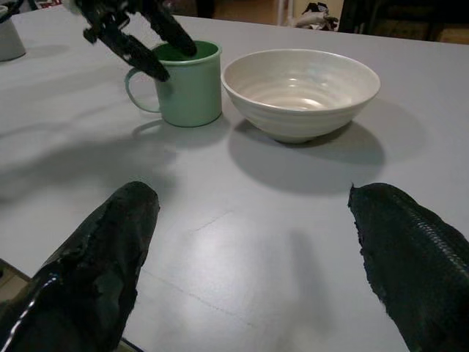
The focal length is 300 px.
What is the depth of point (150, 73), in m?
0.296
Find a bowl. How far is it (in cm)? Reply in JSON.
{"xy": [298, 94], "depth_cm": 36.3}
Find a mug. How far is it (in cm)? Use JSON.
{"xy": [189, 97], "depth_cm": 33.7}
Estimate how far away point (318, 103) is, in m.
0.354
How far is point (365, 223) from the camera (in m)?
0.089
